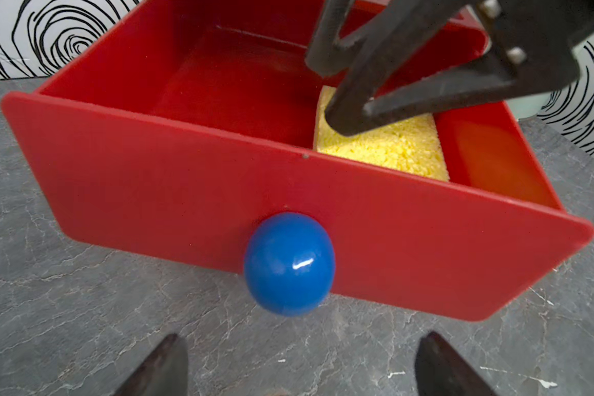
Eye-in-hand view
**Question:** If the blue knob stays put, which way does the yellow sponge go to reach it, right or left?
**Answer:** left

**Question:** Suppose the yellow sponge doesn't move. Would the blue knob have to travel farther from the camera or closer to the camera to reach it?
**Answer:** farther

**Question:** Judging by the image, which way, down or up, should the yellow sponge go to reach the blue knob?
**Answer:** down

